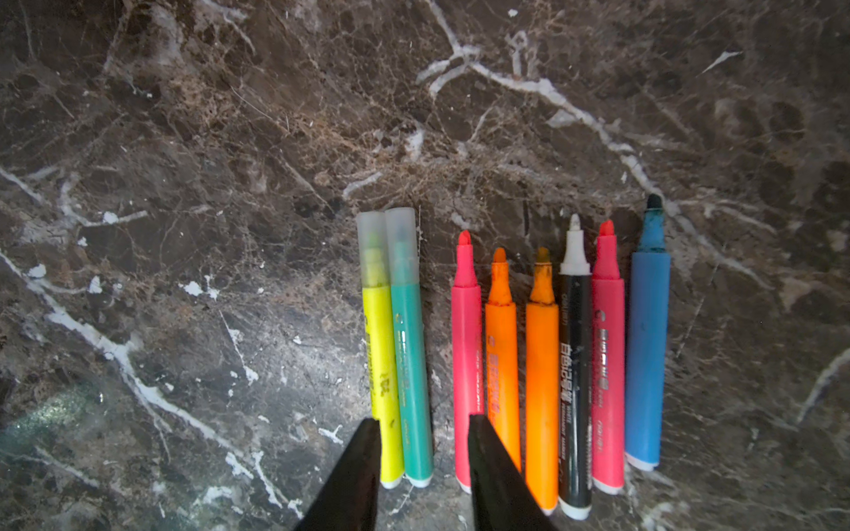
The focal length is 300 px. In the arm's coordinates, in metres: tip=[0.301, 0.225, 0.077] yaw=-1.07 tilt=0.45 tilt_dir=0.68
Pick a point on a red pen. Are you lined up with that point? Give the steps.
Red pen: at (609, 294)
Spot straight below the gripper: (435, 361)
Offset right in the image ~ 0.082 m
Offset up in the image ~ 0.037 m
Image right, in the arm's axes = (cos(yaw), sin(yaw)) = (cos(-1.07), sin(-1.07)) = (0.480, -0.877)
Image up, in the arm's axes = (-sin(yaw), cos(yaw)) = (0.877, 0.480)
Move = offset right * image right + offset up * image up = 0.082 * (0.480, -0.877) + 0.037 * (0.877, 0.480) = (0.072, -0.054) m
New position = tip + move = (0.301, 0.225) + (0.072, -0.054) = (0.373, 0.171) m
Distance to move = sqrt(0.072**2 + (-0.054)**2) = 0.090 m
Lined up (within 0.02 m)? 0.090 >= 0.02, so no
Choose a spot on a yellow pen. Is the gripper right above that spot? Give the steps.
Yellow pen: at (370, 220)
Spot straight below the gripper: (435, 361)
Offset right in the image ~ -0.032 m
Offset up in the image ~ 0.070 m
Image right, in the arm's axes = (cos(yaw), sin(yaw)) = (cos(-1.07), sin(-1.07)) = (0.480, -0.877)
Image up, in the arm's axes = (-sin(yaw), cos(yaw)) = (0.877, 0.480)
Move = offset right * image right + offset up * image up = -0.032 * (0.480, -0.877) + 0.070 * (0.877, 0.480) = (0.046, 0.062) m
New position = tip + move = (0.301, 0.225) + (0.046, 0.062) = (0.347, 0.287) m
Distance to move = sqrt(0.046**2 + 0.062**2) = 0.077 m
Lined up (within 0.02 m)? 0.077 >= 0.02, so no
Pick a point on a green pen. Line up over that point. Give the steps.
Green pen: at (399, 218)
Spot straight below the gripper: (435, 361)
Offset right in the image ~ -0.017 m
Offset up in the image ~ 0.070 m
Image right, in the arm's axes = (cos(yaw), sin(yaw)) = (cos(-1.07), sin(-1.07)) = (0.480, -0.877)
Image up, in the arm's axes = (-sin(yaw), cos(yaw)) = (0.877, 0.480)
Move = offset right * image right + offset up * image up = -0.017 * (0.480, -0.877) + 0.070 * (0.877, 0.480) = (0.053, 0.049) m
New position = tip + move = (0.301, 0.225) + (0.053, 0.049) = (0.354, 0.274) m
Distance to move = sqrt(0.053**2 + 0.049**2) = 0.072 m
Lined up to begin with (within 0.02 m)? 0.072 >= 0.02, so no
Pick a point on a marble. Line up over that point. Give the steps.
Marble: at (208, 129)
Spot straight below the gripper: (435, 361)
Offset right in the image ~ -0.127 m
Offset up in the image ~ 0.118 m
Image right, in the arm's axes = (cos(yaw), sin(yaw)) = (cos(-1.07), sin(-1.07)) = (0.480, -0.877)
Image up, in the arm's axes = (-sin(yaw), cos(yaw)) = (0.877, 0.480)
Move = offset right * image right + offset up * image up = -0.127 * (0.480, -0.877) + 0.118 * (0.877, 0.480) = (0.043, 0.168) m
New position = tip + move = (0.301, 0.225) + (0.043, 0.168) = (0.344, 0.393) m
Distance to move = sqrt(0.043**2 + 0.168**2) = 0.173 m
Lined up to begin with (within 0.02 m)? 0.173 >= 0.02, so no
